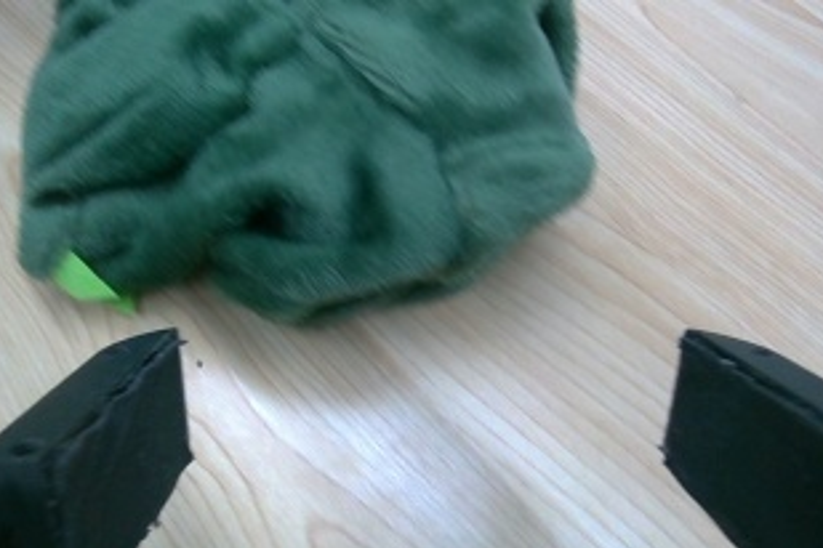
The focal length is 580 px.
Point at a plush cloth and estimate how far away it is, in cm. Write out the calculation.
Position in the image: (312, 150)
Endpoints: (25, 160), (592, 160)
Size in the image = 592 − 25 = 567 px
Physical size ≈ 14.7 cm
Depth = focal length × physical size / size in the image = 580 × 14.7 / 567 = 15.0 cm
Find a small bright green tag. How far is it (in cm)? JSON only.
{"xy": [73, 275], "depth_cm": 14.8}
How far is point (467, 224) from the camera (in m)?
0.13
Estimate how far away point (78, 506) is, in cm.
6.4
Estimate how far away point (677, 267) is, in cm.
17.8
